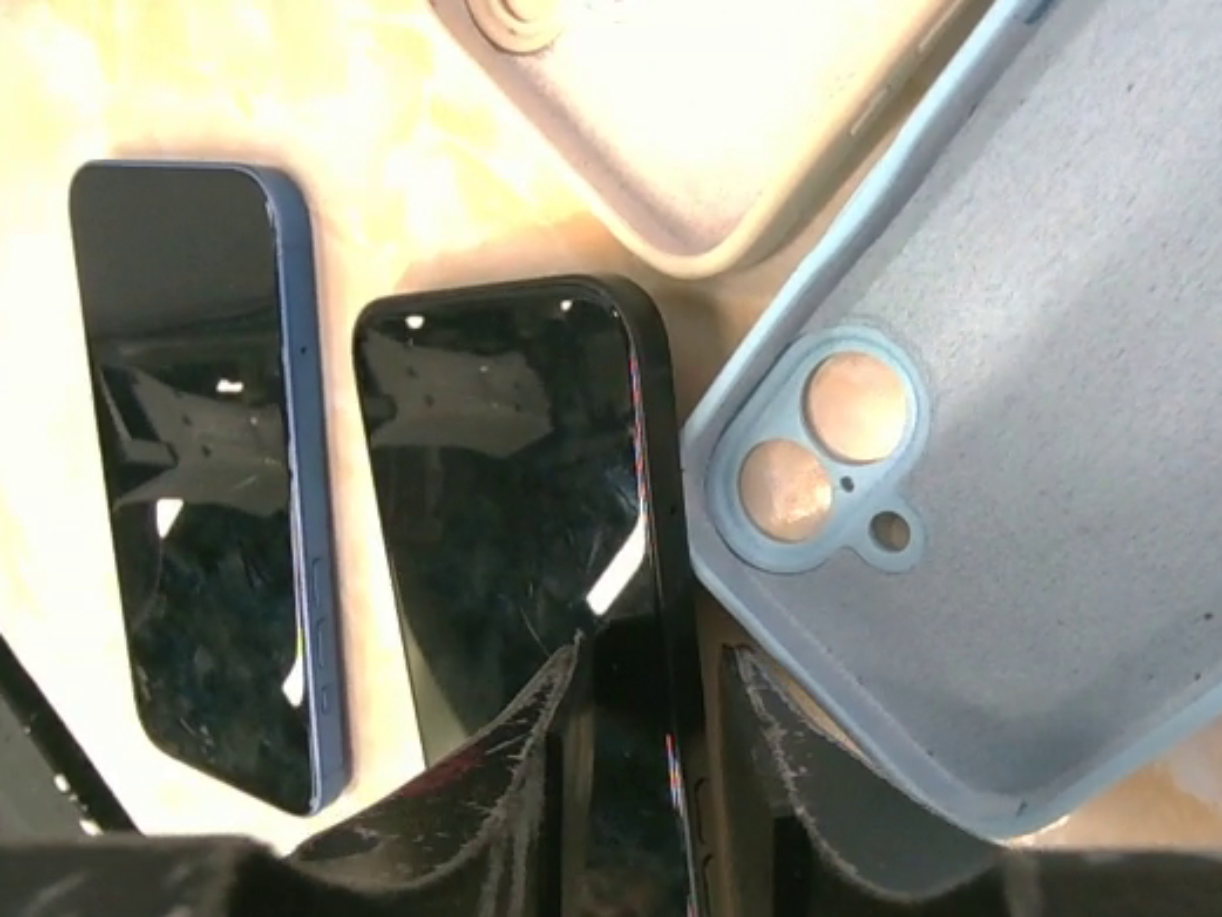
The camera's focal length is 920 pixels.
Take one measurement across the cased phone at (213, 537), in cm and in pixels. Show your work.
Physical size ≈ 14.4 cm
Endpoints: (187, 163), (231, 781)
Size in pixels = √((231 - 187)² + (781 - 163)²) = 620 px
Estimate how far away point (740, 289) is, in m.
0.14
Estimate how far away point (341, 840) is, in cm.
7.7
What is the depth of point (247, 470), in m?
0.20
